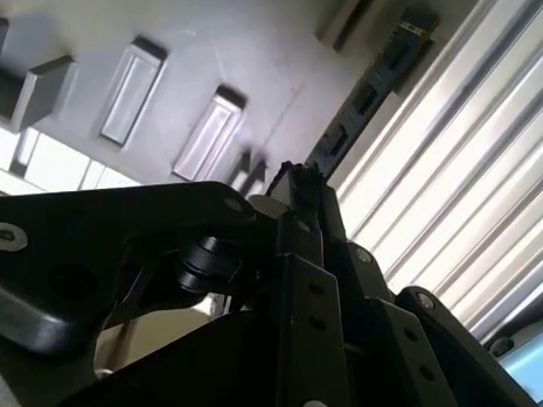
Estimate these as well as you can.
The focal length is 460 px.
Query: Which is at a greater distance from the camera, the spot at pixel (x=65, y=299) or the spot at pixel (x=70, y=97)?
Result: The spot at pixel (x=70, y=97)
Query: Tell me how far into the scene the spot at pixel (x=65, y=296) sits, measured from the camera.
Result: ~6.8 cm
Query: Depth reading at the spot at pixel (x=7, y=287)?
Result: ~6.5 cm
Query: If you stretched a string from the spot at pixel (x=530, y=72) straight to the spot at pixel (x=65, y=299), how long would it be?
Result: ~26.5 cm
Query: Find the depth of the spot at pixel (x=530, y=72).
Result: ~24.9 cm
